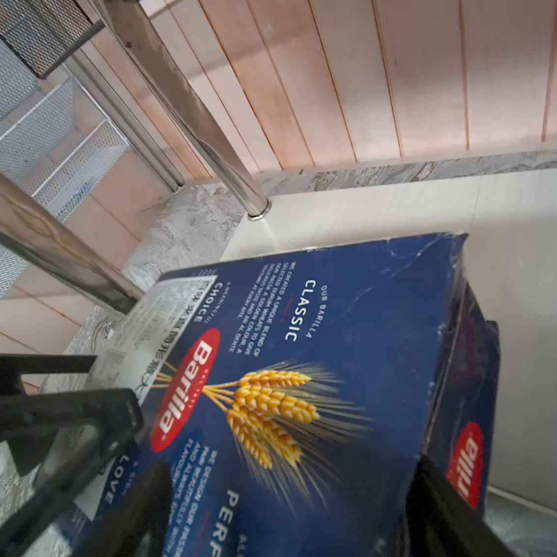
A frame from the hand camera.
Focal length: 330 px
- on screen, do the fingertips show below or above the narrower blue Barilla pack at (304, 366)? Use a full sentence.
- In the photo, the fingertips are below the narrower blue Barilla pack at (304, 366).
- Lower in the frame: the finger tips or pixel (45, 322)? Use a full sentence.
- The finger tips are lower in the frame.
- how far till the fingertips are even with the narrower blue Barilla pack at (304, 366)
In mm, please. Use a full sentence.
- Moving straight along its axis, the tool tip reaches the level of the narrower blue Barilla pack at (304, 366) after 27 mm.
